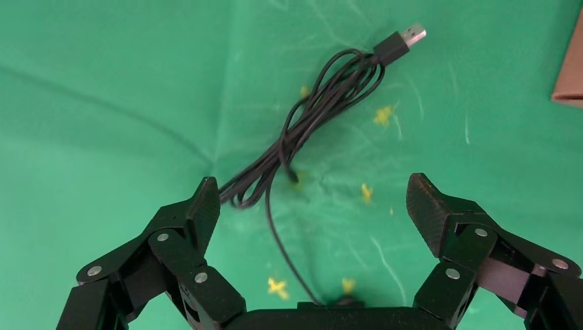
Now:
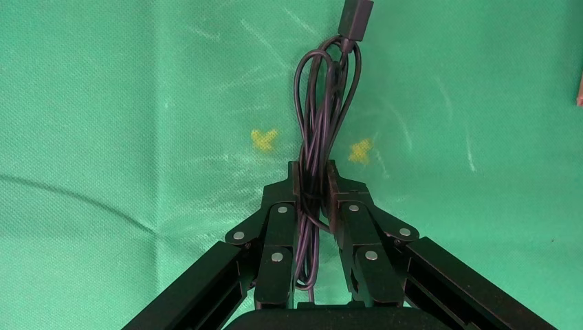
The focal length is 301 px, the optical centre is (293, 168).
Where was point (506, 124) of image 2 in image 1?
[497, 108]
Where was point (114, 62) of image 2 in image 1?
[201, 16]
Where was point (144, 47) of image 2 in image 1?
[226, 7]
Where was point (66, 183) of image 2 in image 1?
[147, 112]
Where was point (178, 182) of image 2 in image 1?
[237, 122]
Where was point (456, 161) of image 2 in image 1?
[456, 133]
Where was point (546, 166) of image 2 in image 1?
[523, 147]
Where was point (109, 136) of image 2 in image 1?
[188, 77]
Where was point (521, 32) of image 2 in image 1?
[517, 36]
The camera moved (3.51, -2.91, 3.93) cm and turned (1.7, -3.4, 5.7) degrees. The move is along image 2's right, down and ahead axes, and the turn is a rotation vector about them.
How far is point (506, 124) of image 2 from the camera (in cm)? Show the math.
In image 1: (497, 108)
Lens distortion: small
With the camera's turn undone = (497, 108) rotated by (-1.7, 3.4, -5.7) degrees = (516, 93)
Shift in y = 93 - 124 = -31 px
Pixels from centre = 93 - 168 = -75 px
Depth = (focal length * move down - pixels from centre * move ahead) / shift = (301 * (-2.91) - (-75) * 3.93) / (-31) = (-875.91 - (-294.75)) / (-31) = -581.16 / (-31) = 18.7 cm
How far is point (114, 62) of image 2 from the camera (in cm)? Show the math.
In image 1: (201, 16)
Lens distortion: small
With the camera's turn undone = (201, 16) rotated by (-1.7, 3.4, -5.7) degrees = (208, 38)
Shift in x = 208 - 114 = 94 px
Pixels from centre = 208 - 293 = -85 px
Depth = (focal length * move right - pixels from centre * move ahead) / shift = (301 * 3.51 - (-85) * 3.93) / 94 = (1056.51 - (-334.05)) / 94 = 1390.56 / 94 = 14.8 cm
